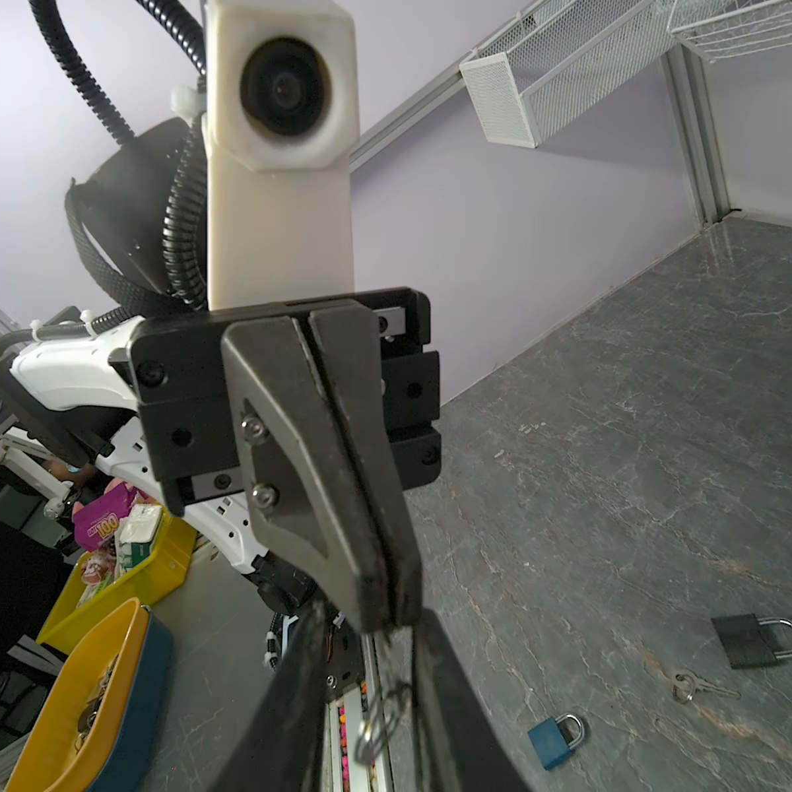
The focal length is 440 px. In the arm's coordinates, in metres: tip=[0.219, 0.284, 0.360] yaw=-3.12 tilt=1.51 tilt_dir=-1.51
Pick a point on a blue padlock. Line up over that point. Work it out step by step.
Blue padlock: at (551, 744)
Going straight down, the gripper lands at: (362, 634)
Gap right in the picture ~ -0.047 m (measured in the arm's xy plane; from this camera angle, the point appears right of the landing spot)
Gap up in the picture ~ 0.106 m (measured in the arm's xy plane; from this camera angle, the point appears below the landing spot)
Picture right, in the arm's axes = (cos(yaw), sin(yaw)) = (cos(-3.12), sin(-3.12)) = (-1.000, -0.022)
Picture up, in the arm's axes = (-sin(yaw), cos(yaw)) = (0.022, -1.000)
Move = gap right * picture right + gap up * picture up = -0.047 * (-1.000, -0.022) + 0.106 * (0.022, -1.000) = (0.049, -0.105) m
Goal = tip + move = (0.219, 0.284) + (0.049, -0.105) = (0.268, 0.179) m
Distance to move = sqrt(0.049**2 + (-0.105)**2) = 0.116 m
Lined up already (within 0.02 m)? 0.116 >= 0.02, so no
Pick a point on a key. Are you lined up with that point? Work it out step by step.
Key: at (687, 683)
Going straight down, the gripper lands at: (362, 634)
Gap right in the picture ~ 0.064 m
Gap up in the picture ~ 0.120 m (measured in the arm's xy plane; from this camera angle, the point appears below the landing spot)
Picture right, in the arm's axes = (cos(yaw), sin(yaw)) = (cos(-3.12), sin(-3.12)) = (-1.000, -0.022)
Picture up, in the arm's axes = (-sin(yaw), cos(yaw)) = (0.022, -1.000)
Move = gap right * picture right + gap up * picture up = 0.064 * (-1.000, -0.022) + 0.120 * (0.022, -1.000) = (-0.061, -0.121) m
Goal = tip + move = (0.219, 0.284) + (-0.061, -0.121) = (0.158, 0.163) m
Distance to move = sqrt((-0.061)**2 + (-0.121)**2) = 0.136 m
Lined up (within 0.02 m)? 0.136 >= 0.02, so no
